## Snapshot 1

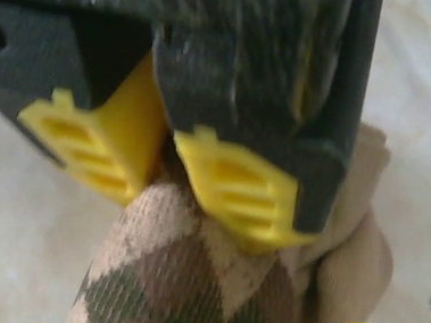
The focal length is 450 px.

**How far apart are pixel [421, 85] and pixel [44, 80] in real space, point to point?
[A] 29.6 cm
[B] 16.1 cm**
[B]

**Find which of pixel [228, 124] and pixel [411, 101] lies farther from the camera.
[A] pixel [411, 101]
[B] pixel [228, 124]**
[A]

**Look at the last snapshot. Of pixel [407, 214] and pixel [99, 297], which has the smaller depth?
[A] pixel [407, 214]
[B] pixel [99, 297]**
[B]

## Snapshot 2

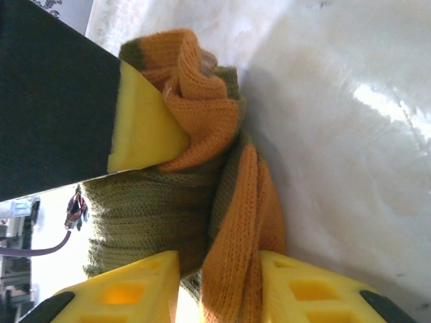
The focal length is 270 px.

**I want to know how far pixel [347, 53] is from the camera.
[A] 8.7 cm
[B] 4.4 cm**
[A]

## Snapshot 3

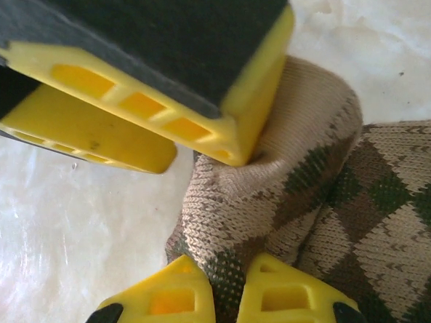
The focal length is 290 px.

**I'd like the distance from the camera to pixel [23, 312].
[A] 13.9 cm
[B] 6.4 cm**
[A]

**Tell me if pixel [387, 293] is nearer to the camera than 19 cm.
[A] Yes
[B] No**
[A]

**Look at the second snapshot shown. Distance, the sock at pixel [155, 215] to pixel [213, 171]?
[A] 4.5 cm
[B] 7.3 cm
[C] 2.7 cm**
[C]

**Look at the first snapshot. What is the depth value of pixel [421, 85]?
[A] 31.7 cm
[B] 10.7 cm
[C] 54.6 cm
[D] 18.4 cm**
[D]

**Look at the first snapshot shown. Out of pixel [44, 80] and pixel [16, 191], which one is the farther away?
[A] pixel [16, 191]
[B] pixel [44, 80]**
[A]

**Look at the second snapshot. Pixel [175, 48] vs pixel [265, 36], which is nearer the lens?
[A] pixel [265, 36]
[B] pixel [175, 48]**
[B]

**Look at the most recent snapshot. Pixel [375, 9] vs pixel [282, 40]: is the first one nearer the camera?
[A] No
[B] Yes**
[A]

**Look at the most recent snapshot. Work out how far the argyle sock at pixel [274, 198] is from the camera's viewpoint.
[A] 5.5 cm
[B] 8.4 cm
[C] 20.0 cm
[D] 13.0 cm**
[B]

